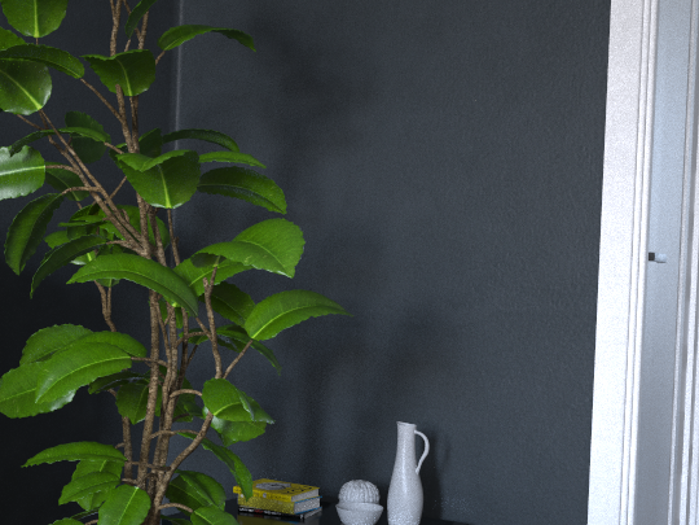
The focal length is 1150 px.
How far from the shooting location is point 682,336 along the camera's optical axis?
3.55m

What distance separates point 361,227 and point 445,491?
0.76 metres

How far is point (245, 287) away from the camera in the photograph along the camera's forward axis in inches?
134

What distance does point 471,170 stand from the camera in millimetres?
3075

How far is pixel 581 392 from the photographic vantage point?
2907 millimetres

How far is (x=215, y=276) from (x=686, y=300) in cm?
192

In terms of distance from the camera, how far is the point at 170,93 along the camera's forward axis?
11.6 feet

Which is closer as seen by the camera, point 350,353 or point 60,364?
point 60,364

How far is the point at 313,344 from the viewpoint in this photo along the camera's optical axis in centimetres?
329

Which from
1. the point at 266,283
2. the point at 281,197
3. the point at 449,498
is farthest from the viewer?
the point at 266,283

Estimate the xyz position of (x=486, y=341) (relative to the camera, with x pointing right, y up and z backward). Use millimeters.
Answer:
(360, -209, -3038)

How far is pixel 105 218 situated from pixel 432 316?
1.12 meters

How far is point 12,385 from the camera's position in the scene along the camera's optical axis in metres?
2.33

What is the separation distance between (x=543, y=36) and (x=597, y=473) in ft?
3.66

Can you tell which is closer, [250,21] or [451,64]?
[451,64]

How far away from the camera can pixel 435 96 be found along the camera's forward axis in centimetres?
313

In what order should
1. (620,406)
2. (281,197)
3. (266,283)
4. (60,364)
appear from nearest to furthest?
(60,364) < (281,197) < (620,406) < (266,283)

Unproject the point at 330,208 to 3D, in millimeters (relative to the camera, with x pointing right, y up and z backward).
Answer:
(-54, 154, -3281)

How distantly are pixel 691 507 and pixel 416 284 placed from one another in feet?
4.13

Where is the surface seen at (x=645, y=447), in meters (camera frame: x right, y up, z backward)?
(0.83, -0.52, -3.25)

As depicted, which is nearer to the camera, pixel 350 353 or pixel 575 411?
pixel 575 411

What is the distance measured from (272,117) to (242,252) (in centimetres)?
162

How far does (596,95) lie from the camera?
292cm
